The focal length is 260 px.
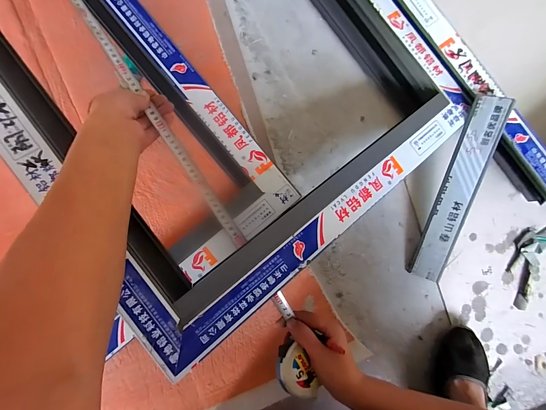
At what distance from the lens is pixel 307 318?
37.1 cm

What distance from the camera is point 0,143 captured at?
26.4cm

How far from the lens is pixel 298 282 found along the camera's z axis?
45.8 centimetres

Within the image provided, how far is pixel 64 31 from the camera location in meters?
0.461

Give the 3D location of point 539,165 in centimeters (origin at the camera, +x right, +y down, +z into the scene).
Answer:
(43.3, -6.4, 42.8)

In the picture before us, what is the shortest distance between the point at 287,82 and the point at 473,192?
37.0 cm

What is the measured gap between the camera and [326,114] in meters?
0.495

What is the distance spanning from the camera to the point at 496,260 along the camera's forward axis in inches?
19.42

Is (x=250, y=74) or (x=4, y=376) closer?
(x=4, y=376)

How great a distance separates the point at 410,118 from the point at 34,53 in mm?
634

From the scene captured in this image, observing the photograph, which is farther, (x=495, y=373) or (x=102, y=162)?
(x=495, y=373)

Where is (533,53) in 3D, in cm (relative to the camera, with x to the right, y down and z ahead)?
(55.4, -32.3, 56.2)

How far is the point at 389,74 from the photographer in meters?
0.478

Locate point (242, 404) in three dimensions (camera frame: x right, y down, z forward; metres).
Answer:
(-0.050, 0.321, 0.426)

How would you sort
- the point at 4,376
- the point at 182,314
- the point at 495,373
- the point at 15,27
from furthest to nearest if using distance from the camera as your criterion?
the point at 495,373 > the point at 15,27 > the point at 182,314 > the point at 4,376

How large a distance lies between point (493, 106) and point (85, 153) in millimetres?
550

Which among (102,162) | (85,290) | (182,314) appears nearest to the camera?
(85,290)

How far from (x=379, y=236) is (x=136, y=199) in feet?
1.443

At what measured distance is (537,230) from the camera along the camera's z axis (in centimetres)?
50.1

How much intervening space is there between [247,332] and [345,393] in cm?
18.0

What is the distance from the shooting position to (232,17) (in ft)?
1.602

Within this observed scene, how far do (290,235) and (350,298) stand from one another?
0.793ft

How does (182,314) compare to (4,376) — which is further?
(182,314)
